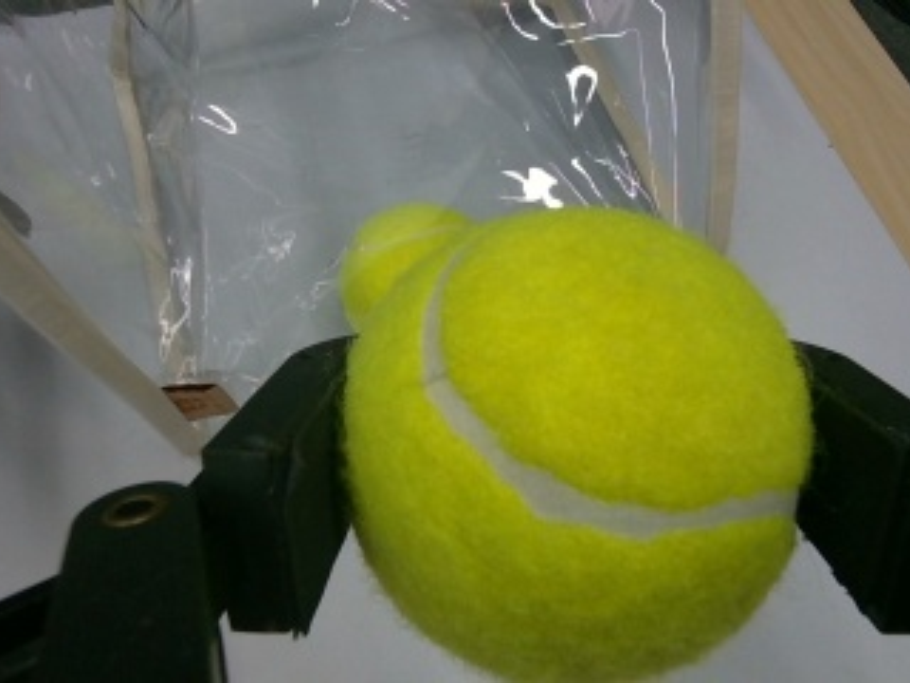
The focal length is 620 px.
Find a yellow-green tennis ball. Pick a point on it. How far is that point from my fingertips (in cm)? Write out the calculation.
Where the fingertips would meet: at (559, 376), depth ≈ 11.2 cm
Yellow-green tennis ball: at (405, 234), depth ≈ 22.9 cm
Ahead = object depth - fingertip depth = 22.9 - 11.2 = 11.7 cm
Right of the fingertips ≈ -4.8 cm
Down from the fingertips ≈ -4.6 cm
Distance = √(ahead² + right² + down²) = √(11.7² + (-4.8)² + (-4.6)²) = 13.5 cm
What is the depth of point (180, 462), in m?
0.256
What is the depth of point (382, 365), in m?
0.077
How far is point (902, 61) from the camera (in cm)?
127.3
